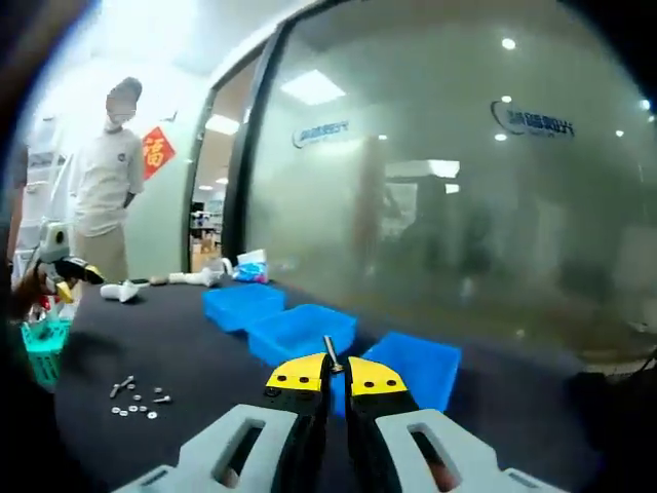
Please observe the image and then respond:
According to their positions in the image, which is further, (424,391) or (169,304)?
(169,304)

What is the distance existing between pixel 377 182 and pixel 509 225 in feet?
1.120

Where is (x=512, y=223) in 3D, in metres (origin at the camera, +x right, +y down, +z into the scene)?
(0.369, -0.063, 0.350)

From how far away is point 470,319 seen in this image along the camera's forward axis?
41.3cm

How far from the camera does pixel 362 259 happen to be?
1.871 feet

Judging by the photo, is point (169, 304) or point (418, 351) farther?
point (169, 304)

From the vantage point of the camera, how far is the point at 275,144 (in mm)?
766

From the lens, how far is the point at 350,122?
1.853 ft

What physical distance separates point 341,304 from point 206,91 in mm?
2116

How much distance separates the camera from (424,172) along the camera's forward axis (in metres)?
0.461

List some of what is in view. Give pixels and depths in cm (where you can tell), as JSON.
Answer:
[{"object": "green basket", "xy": [39, 347]}, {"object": "frosted glass wall", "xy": [431, 205]}, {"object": "single screw", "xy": [332, 353]}, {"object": "dark table", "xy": [205, 359], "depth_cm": 25.7}]

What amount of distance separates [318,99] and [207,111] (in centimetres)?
148.8

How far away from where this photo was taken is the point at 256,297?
514 millimetres

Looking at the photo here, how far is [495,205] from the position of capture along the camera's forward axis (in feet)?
1.219

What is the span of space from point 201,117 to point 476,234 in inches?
82.31

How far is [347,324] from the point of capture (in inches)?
14.16

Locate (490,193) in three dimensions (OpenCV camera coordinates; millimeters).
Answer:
(327, -129, 376)

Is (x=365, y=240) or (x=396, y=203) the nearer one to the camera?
(x=396, y=203)
